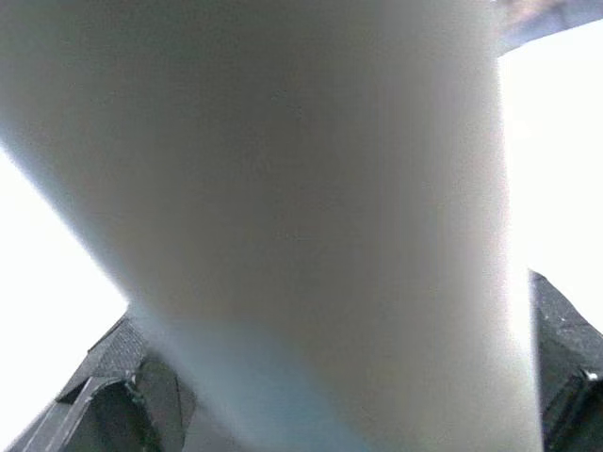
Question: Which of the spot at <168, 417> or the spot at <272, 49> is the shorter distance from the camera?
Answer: The spot at <272, 49>.

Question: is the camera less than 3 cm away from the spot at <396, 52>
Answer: No.

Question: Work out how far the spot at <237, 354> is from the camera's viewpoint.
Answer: 6.2 cm.

